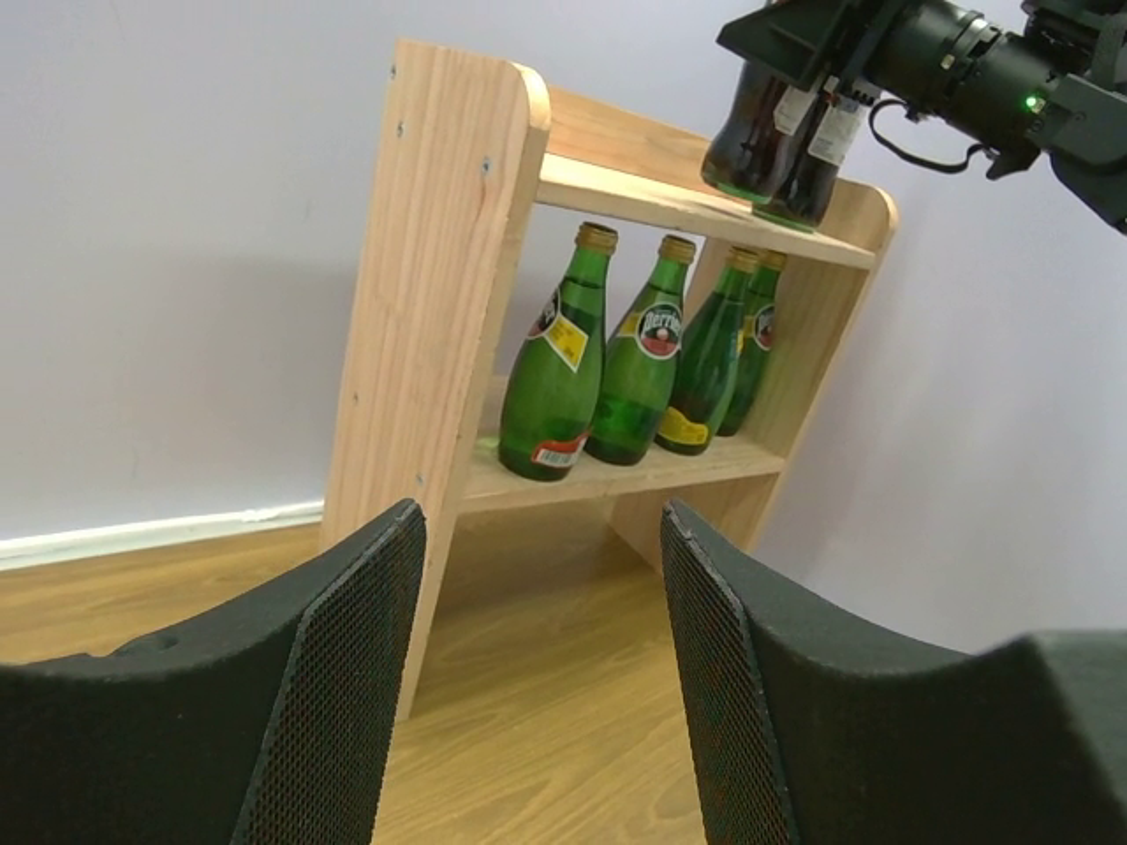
The bottle at [557, 370]: how wide? Use mm. Just the number. 57
How long does the bottle at [557, 370] measure from end to end? Use mm. Just the number. 185
Where along the depth axis is the cap at [601, 238], counting from the camera? Use mm. Just the number. 461
